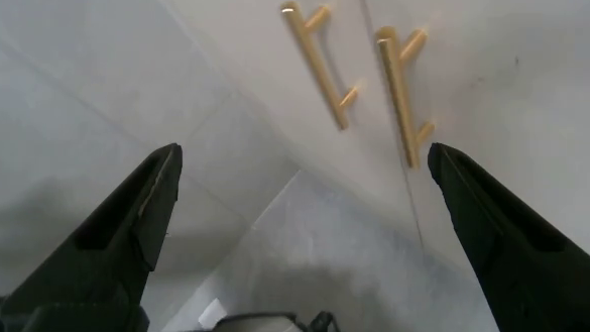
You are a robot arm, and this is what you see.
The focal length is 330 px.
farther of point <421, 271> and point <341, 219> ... point <341, 219>
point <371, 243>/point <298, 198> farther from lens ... point <298, 198>
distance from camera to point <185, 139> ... 74.6 cm
